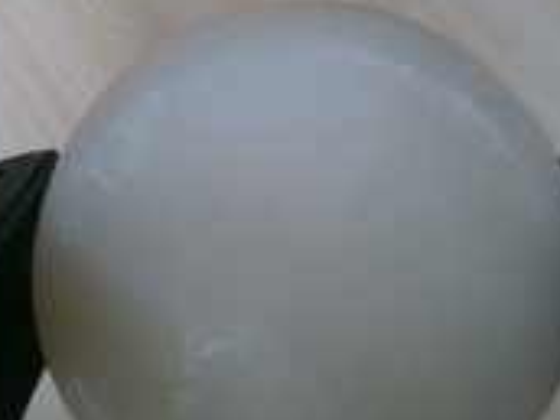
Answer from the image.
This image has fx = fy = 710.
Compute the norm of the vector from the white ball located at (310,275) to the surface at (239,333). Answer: Approximately 1.0 centimetres
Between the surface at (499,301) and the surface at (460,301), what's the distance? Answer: Approximately 0.4 centimetres
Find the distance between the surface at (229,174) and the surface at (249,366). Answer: Approximately 2.1 centimetres
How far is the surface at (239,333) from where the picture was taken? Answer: Approximately 7.8 centimetres
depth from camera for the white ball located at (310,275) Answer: Approximately 7.6 centimetres
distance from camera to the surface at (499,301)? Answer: Approximately 7.8 centimetres
